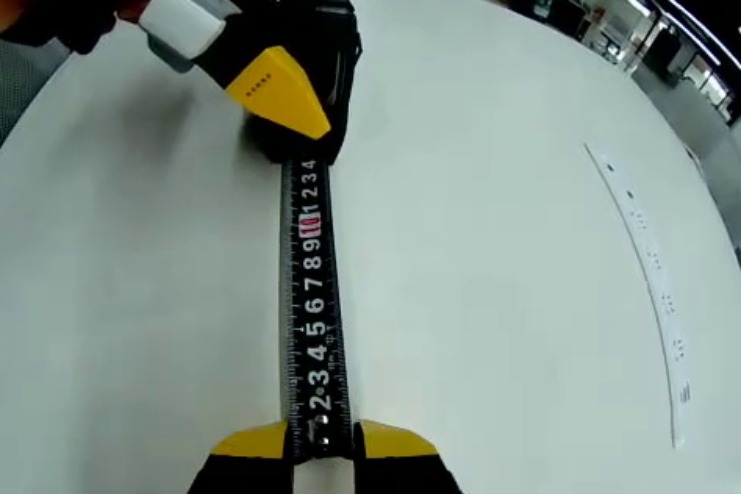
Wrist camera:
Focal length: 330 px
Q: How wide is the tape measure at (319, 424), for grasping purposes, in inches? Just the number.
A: 0.9
